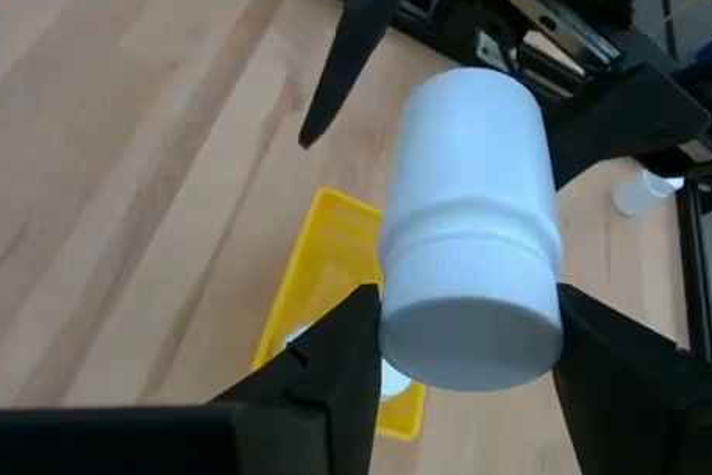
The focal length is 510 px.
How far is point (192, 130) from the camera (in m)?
0.403
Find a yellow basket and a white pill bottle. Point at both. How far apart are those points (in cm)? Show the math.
Yellow basket: pixel (333, 261), depth ≈ 40.9 cm
White pill bottle: pixel (470, 330), depth ≈ 8.9 cm
Difference across the image ≈ 7.5 cm
Depth difference = 40.9 - 8.9 = 32.0 cm
Distance = sqrt(difference across the image^2 + depth difference^2) = sqrt(7.5^2 + 32.0^2) = 32.9 cm
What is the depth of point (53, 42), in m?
0.383
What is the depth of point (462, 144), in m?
0.107
